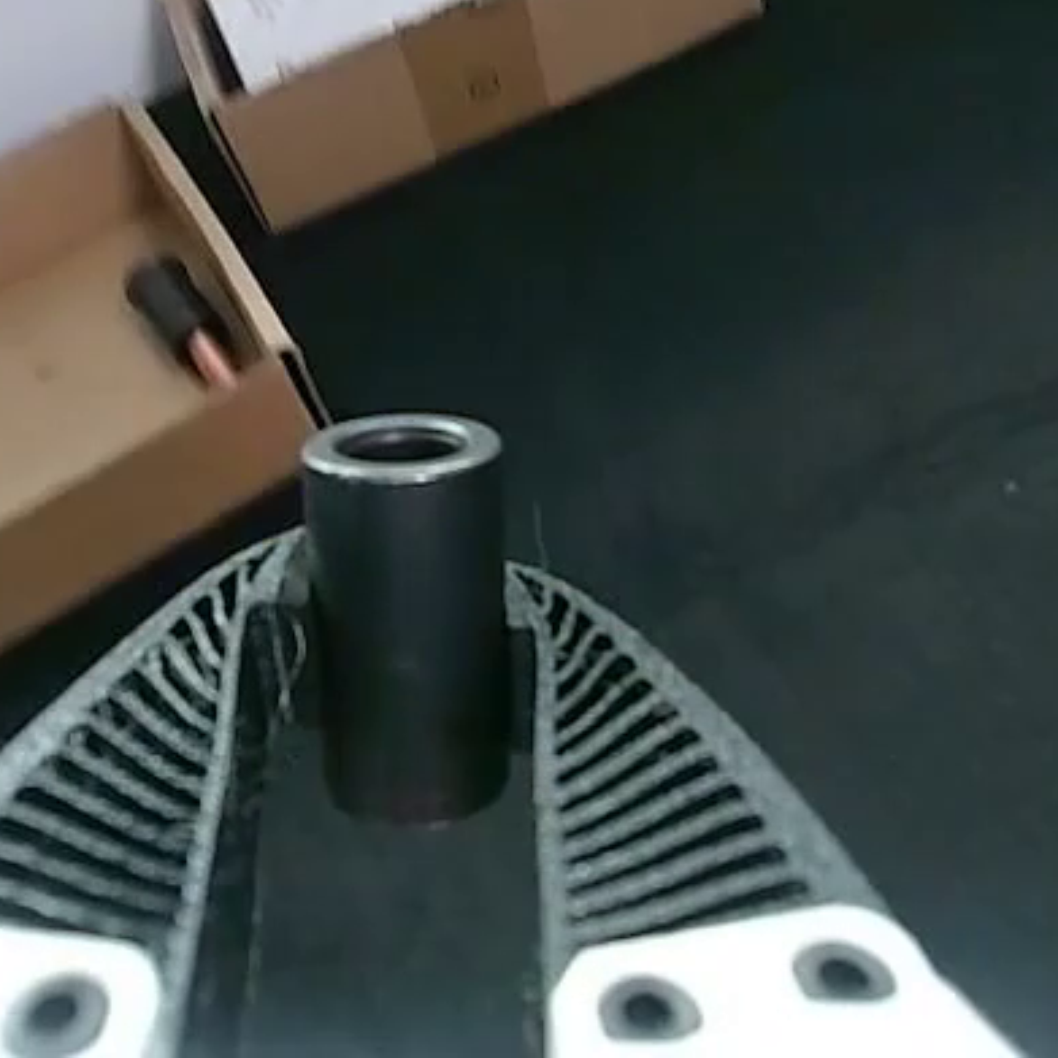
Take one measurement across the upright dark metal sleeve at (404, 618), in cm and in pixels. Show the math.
Actual size: about 1.9 cm
Endpoints: (316, 623), (505, 614)
Size in the image = sqrt((505 - 316)^2 + (623 - 614)^2) = 189 px
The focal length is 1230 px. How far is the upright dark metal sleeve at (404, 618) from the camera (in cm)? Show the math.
Distance = focal length * actual size / size in the image = 1230 * 1.9 / 189 = 12.4 cm
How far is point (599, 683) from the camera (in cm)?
11.1
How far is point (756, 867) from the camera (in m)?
0.089
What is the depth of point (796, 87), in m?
0.396
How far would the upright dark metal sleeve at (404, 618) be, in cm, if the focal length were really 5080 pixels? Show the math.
Distance = focal length * actual size / size in the image = 5080 * 1.9 / 189 = 51.1 cm
